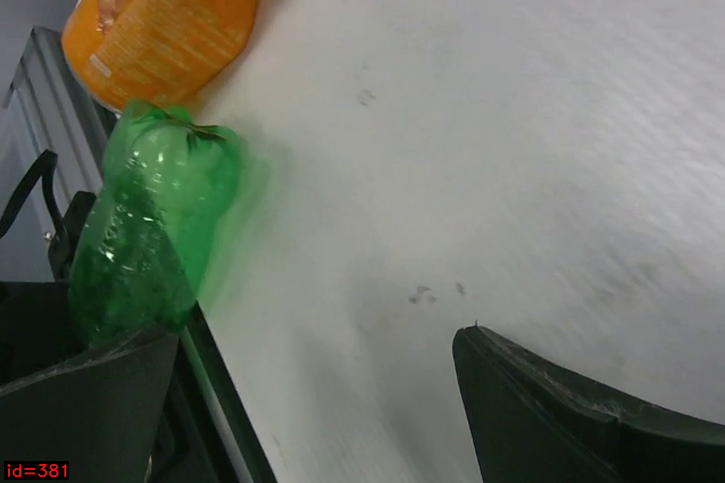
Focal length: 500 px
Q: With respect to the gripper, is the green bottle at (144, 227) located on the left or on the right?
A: Left.
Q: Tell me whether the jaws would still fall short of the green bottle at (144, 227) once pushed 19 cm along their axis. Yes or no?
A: No.
